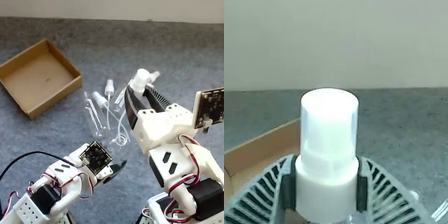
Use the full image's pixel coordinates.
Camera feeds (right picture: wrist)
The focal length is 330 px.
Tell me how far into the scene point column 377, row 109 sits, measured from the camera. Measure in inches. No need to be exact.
Approximately 21 in
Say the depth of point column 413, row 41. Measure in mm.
Approximately 497 mm
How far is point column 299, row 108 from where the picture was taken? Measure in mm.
Approximately 601 mm
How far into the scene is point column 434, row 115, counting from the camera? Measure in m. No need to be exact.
Approximately 0.48 m
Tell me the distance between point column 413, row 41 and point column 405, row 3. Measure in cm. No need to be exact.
Approximately 6 cm
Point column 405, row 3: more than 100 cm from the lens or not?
No
